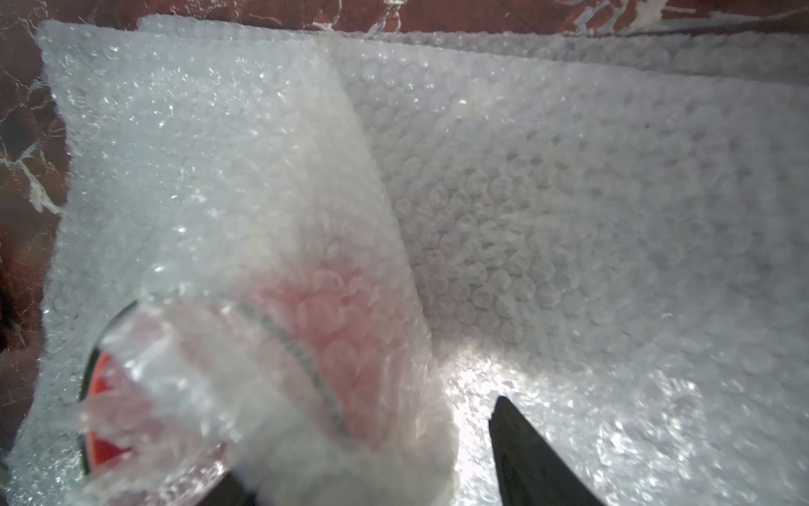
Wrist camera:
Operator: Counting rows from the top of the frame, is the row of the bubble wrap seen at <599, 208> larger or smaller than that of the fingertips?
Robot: smaller
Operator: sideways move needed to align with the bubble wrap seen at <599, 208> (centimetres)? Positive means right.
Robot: 8.5
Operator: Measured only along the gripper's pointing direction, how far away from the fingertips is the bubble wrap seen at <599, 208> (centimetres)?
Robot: 5.3
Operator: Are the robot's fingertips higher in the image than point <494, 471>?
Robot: yes
